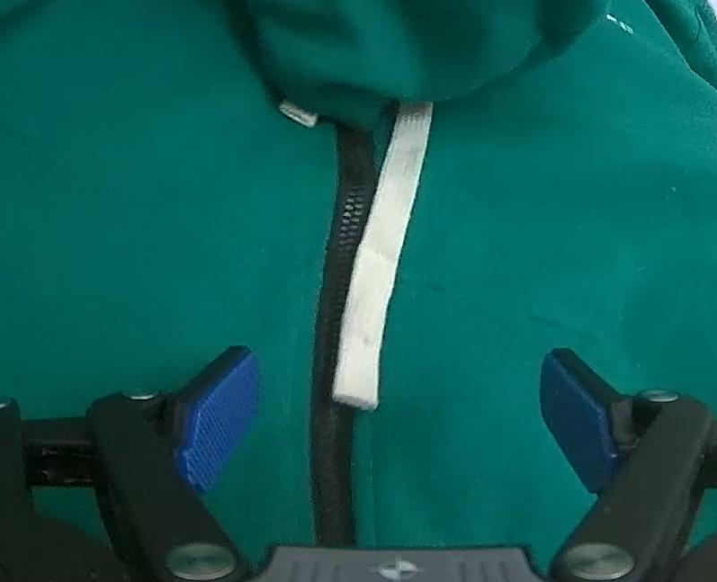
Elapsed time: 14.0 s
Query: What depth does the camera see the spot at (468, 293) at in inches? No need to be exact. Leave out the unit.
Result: 9
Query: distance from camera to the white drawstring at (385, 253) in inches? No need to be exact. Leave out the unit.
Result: 8
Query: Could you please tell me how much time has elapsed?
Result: 14.0 s
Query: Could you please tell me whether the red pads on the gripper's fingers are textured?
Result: The pads are blue, not red, and look textured.
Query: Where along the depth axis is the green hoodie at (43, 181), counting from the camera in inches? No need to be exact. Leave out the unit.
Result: 6
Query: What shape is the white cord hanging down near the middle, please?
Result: A long, flat strip
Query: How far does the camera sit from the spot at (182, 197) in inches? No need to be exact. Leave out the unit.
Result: 7
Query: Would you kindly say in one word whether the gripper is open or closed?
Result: Open
